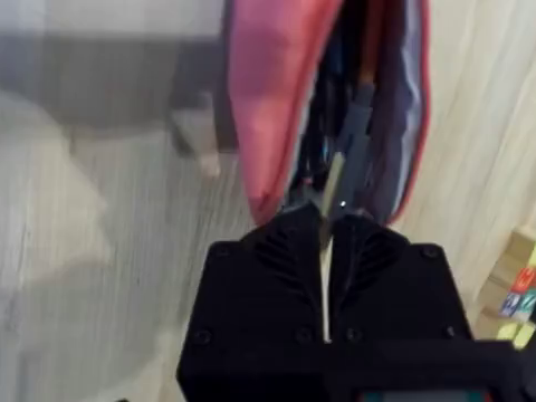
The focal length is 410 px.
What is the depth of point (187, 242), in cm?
28.0
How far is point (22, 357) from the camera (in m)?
0.256
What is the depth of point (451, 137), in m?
0.360
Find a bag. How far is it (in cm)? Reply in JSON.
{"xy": [327, 73], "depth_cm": 24.4}
